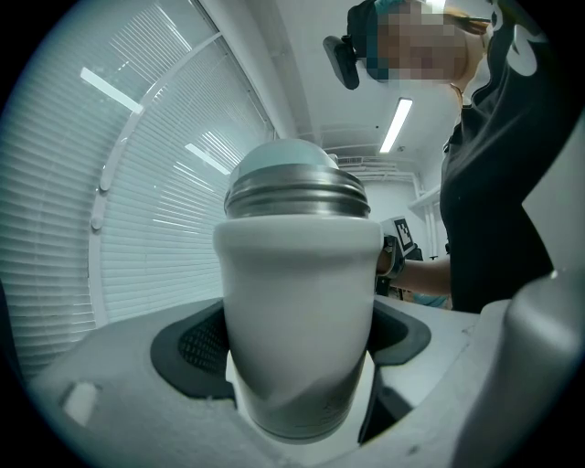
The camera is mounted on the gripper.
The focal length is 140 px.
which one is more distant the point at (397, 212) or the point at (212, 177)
the point at (397, 212)
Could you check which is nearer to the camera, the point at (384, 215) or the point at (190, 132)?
the point at (190, 132)
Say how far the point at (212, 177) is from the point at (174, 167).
around 8.4 in
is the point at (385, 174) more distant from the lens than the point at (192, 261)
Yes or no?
yes
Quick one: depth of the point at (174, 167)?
around 15.5 in
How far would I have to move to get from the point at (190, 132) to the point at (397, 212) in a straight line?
around 155.0 in
